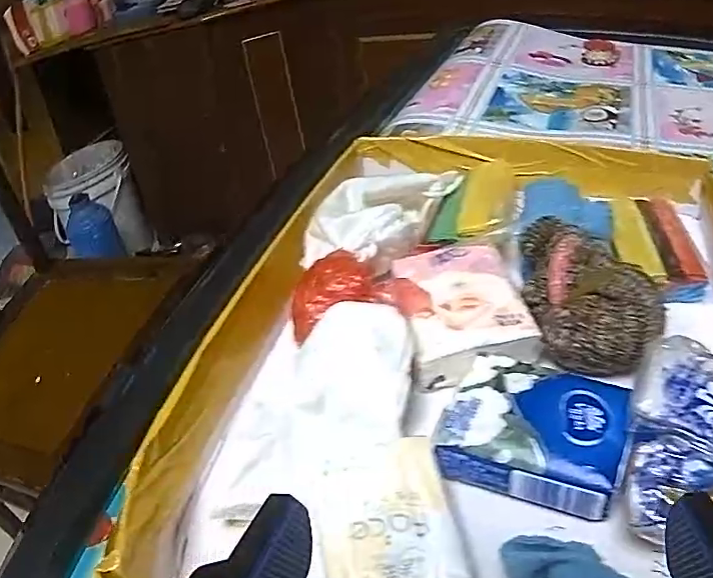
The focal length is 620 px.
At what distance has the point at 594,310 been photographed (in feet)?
0.81

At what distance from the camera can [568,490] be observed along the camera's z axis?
0.650 ft

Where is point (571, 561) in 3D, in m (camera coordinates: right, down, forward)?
(0.063, 0.083, 0.165)

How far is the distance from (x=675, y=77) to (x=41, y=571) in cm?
66.3

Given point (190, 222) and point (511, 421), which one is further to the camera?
point (190, 222)

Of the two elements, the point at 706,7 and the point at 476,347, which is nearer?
the point at 476,347

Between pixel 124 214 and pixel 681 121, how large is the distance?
1.68 metres

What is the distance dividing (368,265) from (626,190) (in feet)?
0.58

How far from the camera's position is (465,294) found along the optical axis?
28.4cm

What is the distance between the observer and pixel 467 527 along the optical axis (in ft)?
0.70

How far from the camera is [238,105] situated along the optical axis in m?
1.57

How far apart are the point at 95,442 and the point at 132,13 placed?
1555 mm

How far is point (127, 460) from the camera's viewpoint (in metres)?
0.28

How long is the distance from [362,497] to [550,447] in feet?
0.23

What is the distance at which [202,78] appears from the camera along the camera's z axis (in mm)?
1514

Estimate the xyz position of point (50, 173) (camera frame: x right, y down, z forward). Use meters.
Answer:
(-1.035, -0.393, 1.864)

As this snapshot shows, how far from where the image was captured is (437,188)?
0.36 metres

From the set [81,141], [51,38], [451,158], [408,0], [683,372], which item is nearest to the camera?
[683,372]

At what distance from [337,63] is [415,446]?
4.764 ft

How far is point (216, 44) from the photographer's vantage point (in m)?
1.46

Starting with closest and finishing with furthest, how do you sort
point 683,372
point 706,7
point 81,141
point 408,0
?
point 683,372 < point 706,7 < point 408,0 < point 81,141

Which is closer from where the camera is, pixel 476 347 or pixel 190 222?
pixel 476 347

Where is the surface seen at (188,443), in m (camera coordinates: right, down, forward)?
(-0.073, 0.063, 0.251)
